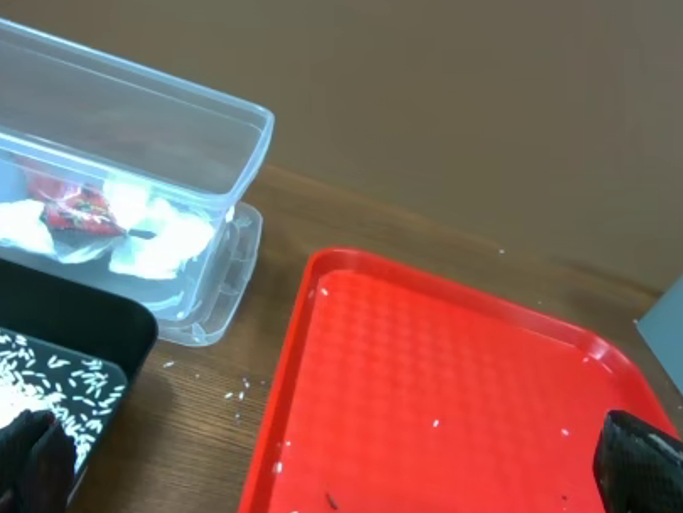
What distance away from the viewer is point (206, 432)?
0.970ft

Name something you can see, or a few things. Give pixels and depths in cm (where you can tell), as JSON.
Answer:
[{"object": "clear tub", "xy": [132, 110]}, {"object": "red-and-white wrapper", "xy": [83, 210], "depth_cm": 30.5}, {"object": "flat red tray", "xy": [451, 382], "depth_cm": 39.5}, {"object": "black tray", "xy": [115, 321], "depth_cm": 29.9}]

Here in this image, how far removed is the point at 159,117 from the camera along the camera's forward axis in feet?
1.446

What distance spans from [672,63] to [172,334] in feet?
1.749

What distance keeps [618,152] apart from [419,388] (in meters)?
0.379

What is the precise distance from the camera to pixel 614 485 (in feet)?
0.296

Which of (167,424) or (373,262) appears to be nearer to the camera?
(167,424)

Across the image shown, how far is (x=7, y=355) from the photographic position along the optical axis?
0.290 meters

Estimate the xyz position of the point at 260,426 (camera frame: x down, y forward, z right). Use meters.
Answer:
(0.096, 0.311, -0.046)

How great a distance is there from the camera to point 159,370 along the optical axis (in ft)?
1.050

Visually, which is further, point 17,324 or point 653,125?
point 653,125

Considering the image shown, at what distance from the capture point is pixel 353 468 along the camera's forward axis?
0.305 meters

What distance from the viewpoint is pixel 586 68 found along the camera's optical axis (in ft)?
1.790

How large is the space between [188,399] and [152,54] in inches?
15.81

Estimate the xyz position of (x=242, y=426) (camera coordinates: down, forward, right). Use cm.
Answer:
(9.5, 30.7, -5.6)

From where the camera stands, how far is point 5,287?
296 millimetres

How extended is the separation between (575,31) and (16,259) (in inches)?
20.43

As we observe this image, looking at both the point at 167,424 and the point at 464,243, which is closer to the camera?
the point at 167,424
